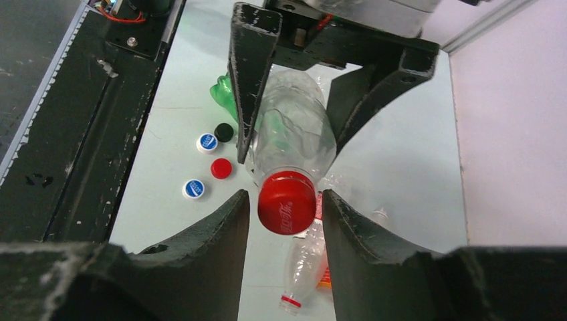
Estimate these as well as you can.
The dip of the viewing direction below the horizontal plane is 60 degrees.
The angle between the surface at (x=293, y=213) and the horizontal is 50 degrees.
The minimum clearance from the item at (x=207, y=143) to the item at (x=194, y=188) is 47mm.
